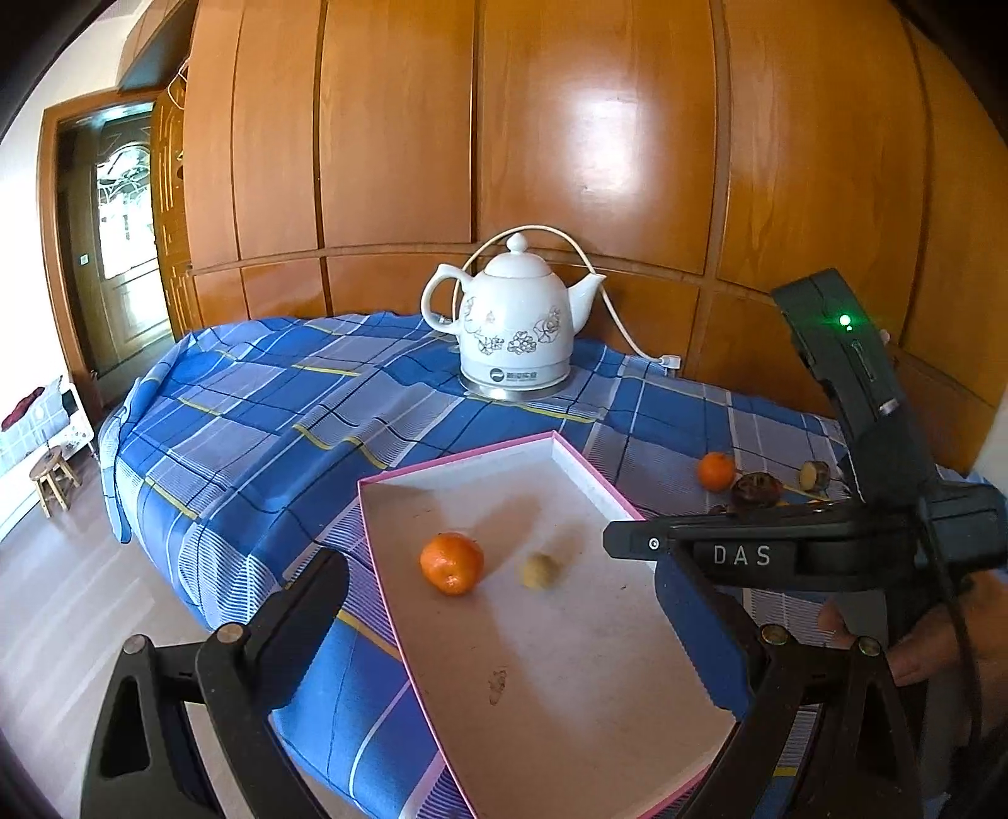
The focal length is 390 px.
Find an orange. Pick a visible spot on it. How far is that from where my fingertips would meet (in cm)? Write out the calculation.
Where the fingertips would meet: pixel (500, 540), depth ≈ 13.1 cm
Orange: pixel (453, 558), depth ≈ 23.7 cm
Ahead = object depth − fingertip depth = 23.7 − 13.1 = 10.6 cm
Right of the fingertips ≈ -3.0 cm
Down from the fingertips ≈ 4.0 cm
Total distance = √(ahead² + right² + down²) = √(10.6² + (-3.0)² + 4.0²) = 11.7 cm
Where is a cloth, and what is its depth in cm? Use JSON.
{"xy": [236, 456], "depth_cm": 37.9}
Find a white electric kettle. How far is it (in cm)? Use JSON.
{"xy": [520, 319], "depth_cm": 43.1}
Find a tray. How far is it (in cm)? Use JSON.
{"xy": [565, 700], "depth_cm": 18.8}
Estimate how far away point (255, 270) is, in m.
0.834
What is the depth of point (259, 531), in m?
0.292
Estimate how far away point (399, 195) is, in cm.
60.0
